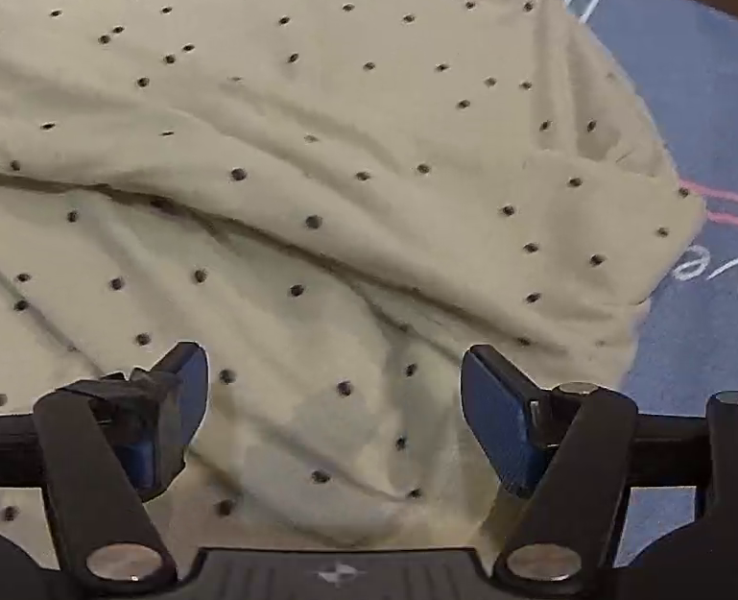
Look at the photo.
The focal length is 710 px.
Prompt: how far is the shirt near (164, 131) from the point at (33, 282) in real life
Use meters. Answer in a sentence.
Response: The actual distance between the point at (33, 282) and the shirt near (164, 131) is close to 0.080 meters.

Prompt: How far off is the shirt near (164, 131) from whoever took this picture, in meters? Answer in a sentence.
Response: From the viewpoint of this photo, the shirt near (164, 131) is 0.255 meters away.

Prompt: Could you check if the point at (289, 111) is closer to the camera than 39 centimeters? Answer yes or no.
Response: Yes.

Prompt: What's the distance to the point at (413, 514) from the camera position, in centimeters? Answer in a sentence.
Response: From the viewpoint of this photo, the point at (413, 514) is 17.8 centimeters away.

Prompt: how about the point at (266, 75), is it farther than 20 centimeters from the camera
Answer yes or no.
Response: Yes.

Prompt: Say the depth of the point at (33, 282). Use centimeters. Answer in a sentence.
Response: The point at (33, 282) appears at a camera distance of 20.9 centimeters.

